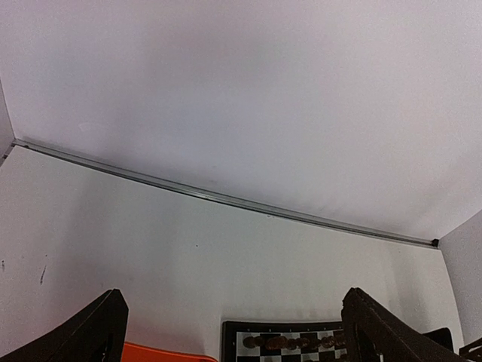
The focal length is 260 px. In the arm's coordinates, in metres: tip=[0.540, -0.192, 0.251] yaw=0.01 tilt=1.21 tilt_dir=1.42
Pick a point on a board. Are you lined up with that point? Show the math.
Board: pixel (235, 331)
Going straight down, the gripper lands at: (155, 343)
Gap right in the image ≈ 0.097 m
Gap up in the image ≈ 0.026 m
Image right, in the arm's axes = (cos(yaw), sin(yaw)) = (cos(0.01), sin(0.01)) = (1.000, 0.010)
Image up, in the arm's axes = (-sin(yaw), cos(yaw)) = (-0.010, 1.000)
Move = gap right · image right + gap up · image up = 0.097 · (1.000, 0.010) + 0.026 · (-0.010, 1.000) = (0.097, 0.027) m
New position = tip + move = (0.540, -0.192) + (0.097, 0.027) = (0.637, -0.165) m
Length of the move = √(0.097² + 0.027²) = 0.101 m
Lined up (within 0.02 m)? 0.101 ≥ 0.02, so no
